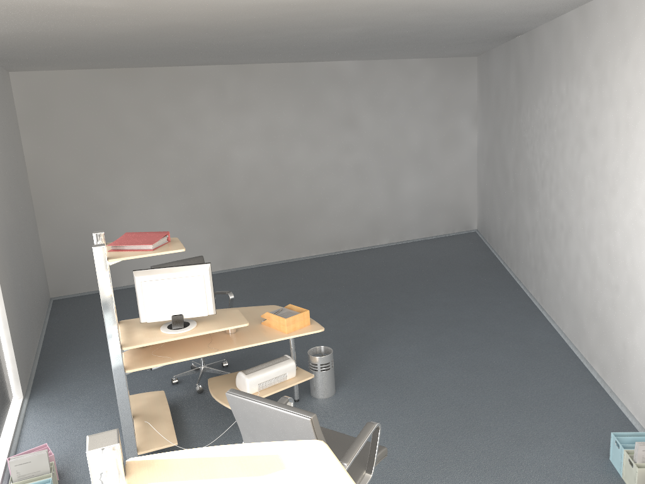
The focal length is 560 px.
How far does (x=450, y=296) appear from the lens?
6.75 meters

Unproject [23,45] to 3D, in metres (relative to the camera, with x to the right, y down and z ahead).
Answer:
(-2.58, -1.70, 4.82)

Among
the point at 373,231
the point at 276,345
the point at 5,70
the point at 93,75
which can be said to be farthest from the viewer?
the point at 373,231

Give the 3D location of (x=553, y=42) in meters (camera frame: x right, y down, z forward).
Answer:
(2.23, -1.92, 5.39)

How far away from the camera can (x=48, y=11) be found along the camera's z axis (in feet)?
11.4

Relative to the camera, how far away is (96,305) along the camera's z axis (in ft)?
23.8

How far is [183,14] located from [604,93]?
3.17 m

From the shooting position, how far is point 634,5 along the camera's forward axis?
12.2ft

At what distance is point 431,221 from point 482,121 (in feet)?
6.04

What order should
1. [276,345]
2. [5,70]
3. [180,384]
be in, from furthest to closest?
1. [5,70]
2. [276,345]
3. [180,384]

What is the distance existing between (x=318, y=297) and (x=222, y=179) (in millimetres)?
2422

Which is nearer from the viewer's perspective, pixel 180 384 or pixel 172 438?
pixel 172 438

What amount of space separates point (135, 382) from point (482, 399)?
9.90 ft

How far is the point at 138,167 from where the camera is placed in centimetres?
772

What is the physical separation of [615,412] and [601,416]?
0.45 feet

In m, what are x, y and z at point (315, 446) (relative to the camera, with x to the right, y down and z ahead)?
(-0.02, 0.51, 1.39)

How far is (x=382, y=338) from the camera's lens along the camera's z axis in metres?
5.65

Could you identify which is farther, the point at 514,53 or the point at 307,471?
the point at 514,53

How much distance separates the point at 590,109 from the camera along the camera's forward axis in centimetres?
455

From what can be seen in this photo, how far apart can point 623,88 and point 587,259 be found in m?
1.49

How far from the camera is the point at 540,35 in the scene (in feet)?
19.1

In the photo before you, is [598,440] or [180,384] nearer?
[598,440]

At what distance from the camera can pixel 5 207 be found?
209 inches
